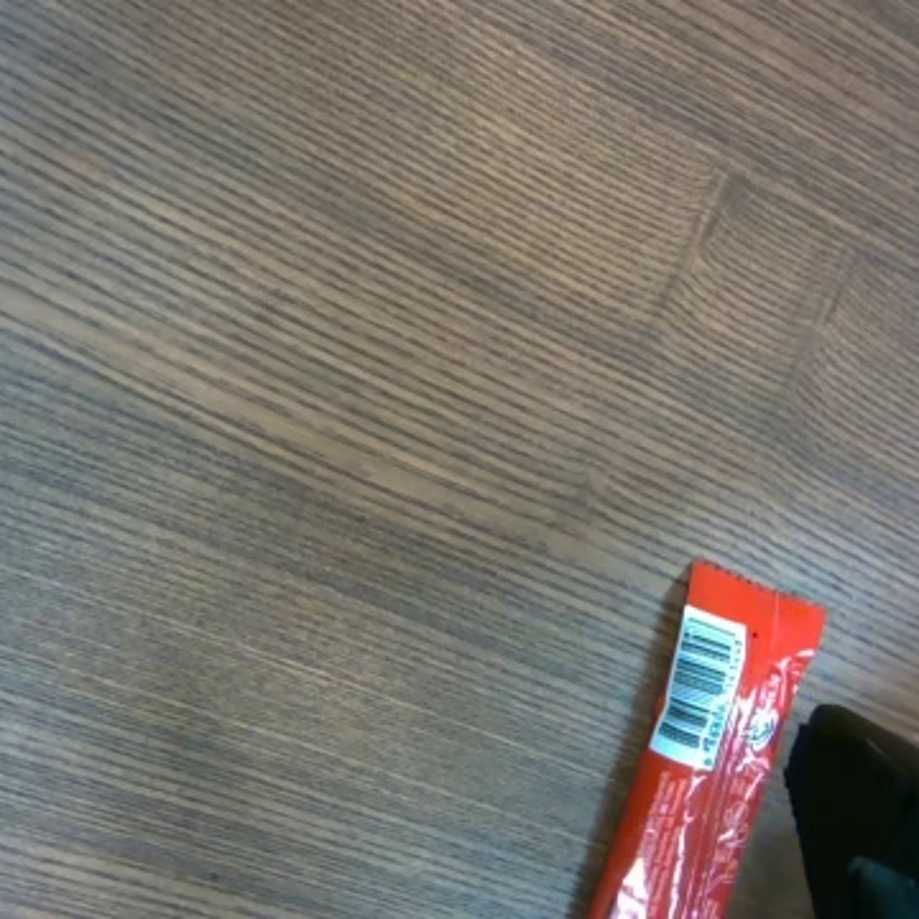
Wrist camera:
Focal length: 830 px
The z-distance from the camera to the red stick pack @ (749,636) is 18 centimeters.
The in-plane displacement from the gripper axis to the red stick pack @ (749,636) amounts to 8 centimeters right and 4 centimeters down.
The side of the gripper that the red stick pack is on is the right.
